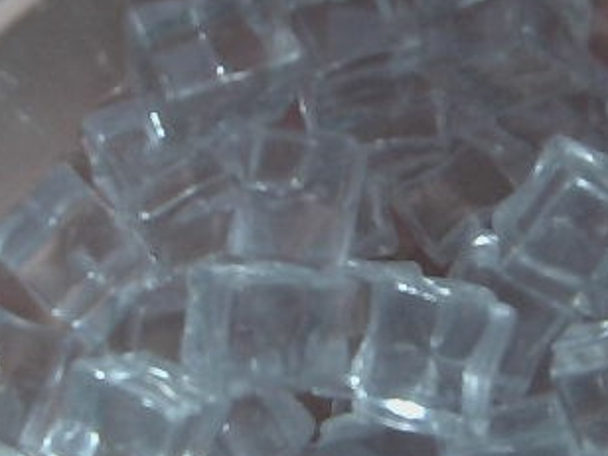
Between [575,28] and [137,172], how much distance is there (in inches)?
3.06

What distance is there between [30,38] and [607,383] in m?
0.113

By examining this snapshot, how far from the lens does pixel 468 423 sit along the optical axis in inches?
6.44

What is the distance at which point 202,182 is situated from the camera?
0.516 feet

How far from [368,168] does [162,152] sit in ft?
0.119

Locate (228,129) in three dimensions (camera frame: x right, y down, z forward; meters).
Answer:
(-0.013, -0.017, 0.154)

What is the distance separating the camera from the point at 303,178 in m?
0.158

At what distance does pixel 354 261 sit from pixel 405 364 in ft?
0.066

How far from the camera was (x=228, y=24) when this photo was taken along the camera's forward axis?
0.144 meters

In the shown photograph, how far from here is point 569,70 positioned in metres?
0.156

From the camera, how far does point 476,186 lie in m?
0.165

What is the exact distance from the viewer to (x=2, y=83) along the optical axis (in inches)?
5.15

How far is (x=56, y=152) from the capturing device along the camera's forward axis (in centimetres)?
15.3

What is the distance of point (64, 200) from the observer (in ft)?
0.512

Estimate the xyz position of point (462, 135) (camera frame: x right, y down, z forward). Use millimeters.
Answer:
(28, -17, 163)

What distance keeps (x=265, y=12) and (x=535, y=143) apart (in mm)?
55

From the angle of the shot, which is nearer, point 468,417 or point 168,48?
point 168,48

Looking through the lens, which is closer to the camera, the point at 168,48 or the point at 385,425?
the point at 168,48

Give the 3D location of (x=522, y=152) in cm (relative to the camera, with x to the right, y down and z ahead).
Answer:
(3.9, -1.4, 16.4)

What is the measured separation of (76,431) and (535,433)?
0.080 meters

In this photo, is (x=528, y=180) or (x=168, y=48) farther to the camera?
(x=528, y=180)
